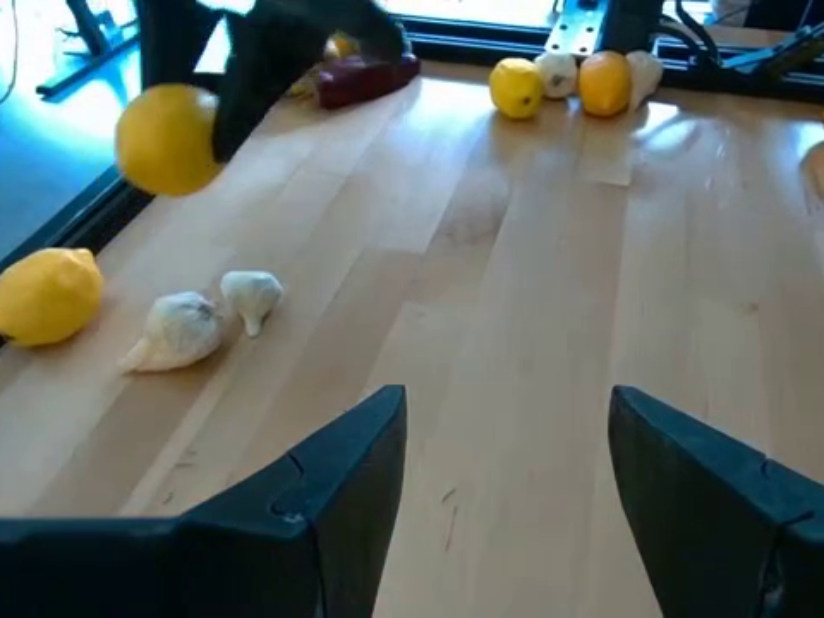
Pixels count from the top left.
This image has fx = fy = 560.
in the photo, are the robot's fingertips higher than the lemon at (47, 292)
no

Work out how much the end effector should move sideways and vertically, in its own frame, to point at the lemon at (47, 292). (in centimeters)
26.5 centimeters to the left / 4.7 centimeters down

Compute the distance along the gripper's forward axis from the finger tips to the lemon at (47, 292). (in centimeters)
22.4 centimeters

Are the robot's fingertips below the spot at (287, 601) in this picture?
no

